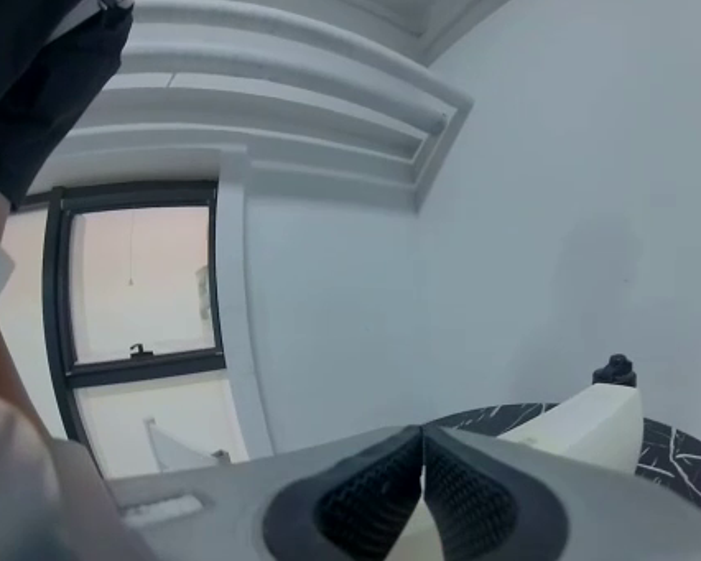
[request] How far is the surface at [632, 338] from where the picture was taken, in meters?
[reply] About 0.44 m.
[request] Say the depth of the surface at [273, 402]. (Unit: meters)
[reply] About 1.03 m.
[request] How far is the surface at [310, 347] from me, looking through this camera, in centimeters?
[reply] About 112 cm.
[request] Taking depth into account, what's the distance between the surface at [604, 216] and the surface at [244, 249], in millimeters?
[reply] About 1373 mm.
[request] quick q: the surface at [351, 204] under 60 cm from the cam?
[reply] No.
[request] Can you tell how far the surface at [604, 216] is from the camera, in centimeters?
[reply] About 53 cm.
